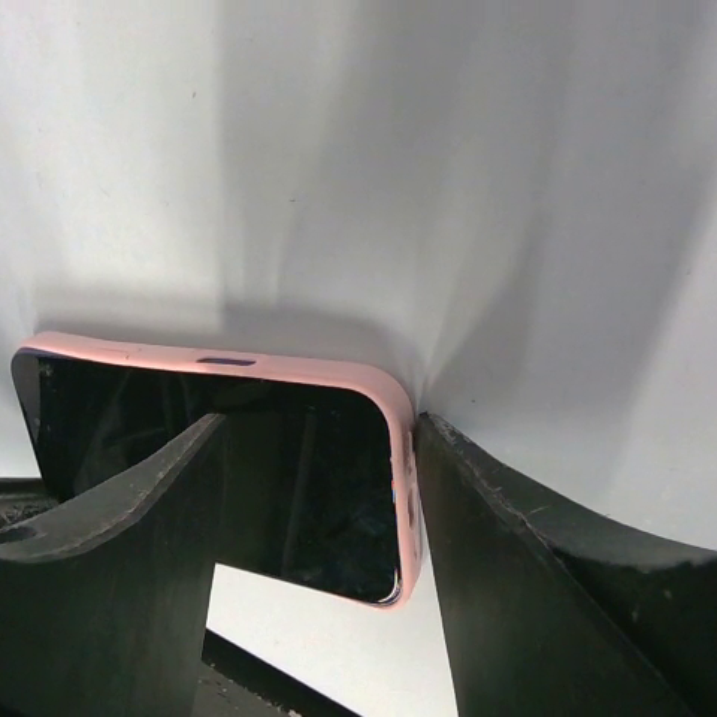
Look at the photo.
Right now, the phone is 33 millimetres from the gripper tips.
